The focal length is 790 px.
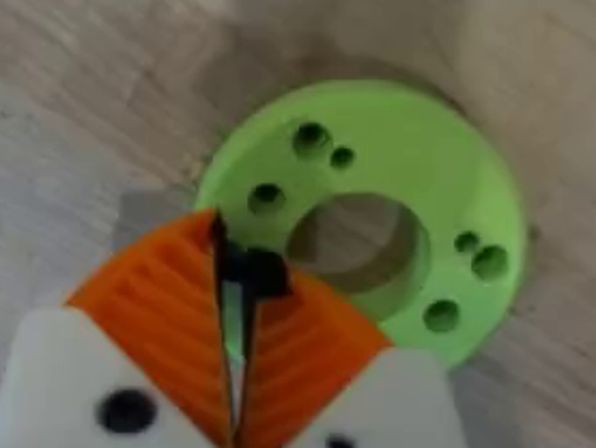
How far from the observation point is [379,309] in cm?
21.4

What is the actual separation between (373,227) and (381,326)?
1.04 inches

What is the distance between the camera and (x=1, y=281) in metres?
0.224

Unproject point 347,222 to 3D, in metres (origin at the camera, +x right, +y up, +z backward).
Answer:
(0.013, 0.000, -0.215)

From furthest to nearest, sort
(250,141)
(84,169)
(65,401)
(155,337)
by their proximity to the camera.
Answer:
(84,169) → (250,141) → (155,337) → (65,401)

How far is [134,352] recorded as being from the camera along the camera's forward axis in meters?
0.163

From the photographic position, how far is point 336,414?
0.508 feet

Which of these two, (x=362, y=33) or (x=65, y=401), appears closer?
(x=65, y=401)

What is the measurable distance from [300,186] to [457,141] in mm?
40

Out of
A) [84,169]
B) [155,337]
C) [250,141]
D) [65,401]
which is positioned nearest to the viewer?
[65,401]

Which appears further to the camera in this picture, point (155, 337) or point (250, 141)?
point (250, 141)

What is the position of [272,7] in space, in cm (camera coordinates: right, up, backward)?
(-0.7, 5.5, -20.1)

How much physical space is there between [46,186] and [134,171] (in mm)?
25

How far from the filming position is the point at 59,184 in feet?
0.703

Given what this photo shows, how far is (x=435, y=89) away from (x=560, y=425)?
11.5cm

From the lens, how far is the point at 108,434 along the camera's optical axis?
0.140 meters

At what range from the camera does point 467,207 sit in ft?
0.659

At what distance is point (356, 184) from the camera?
196 millimetres

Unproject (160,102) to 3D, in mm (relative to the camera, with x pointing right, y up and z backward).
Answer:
(-37, 33, -208)

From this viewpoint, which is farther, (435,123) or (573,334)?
(573,334)

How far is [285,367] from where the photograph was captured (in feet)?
0.556

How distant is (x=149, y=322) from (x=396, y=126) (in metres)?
0.076
